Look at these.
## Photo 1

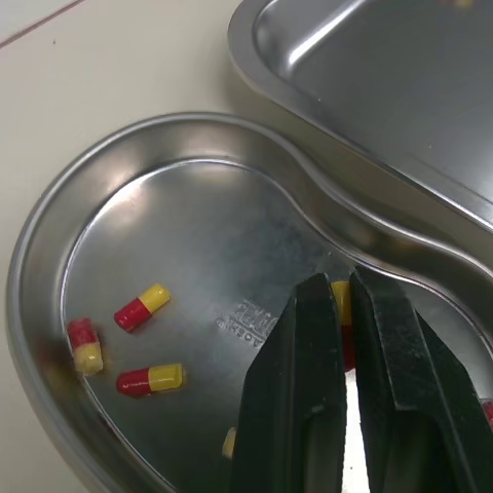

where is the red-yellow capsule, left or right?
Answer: Left
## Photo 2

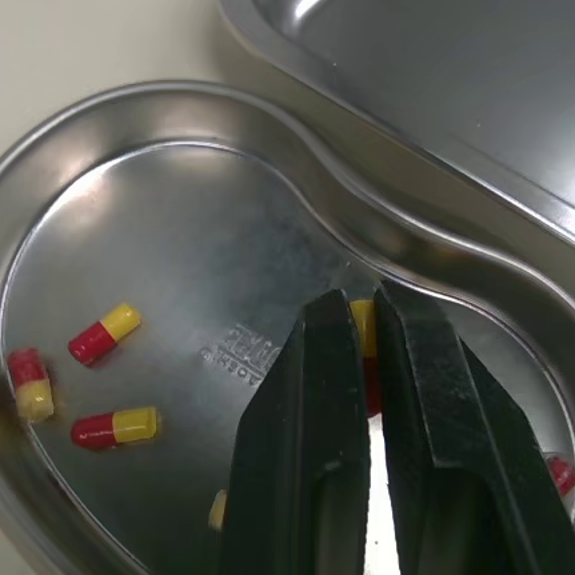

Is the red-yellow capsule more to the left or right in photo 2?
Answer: Left
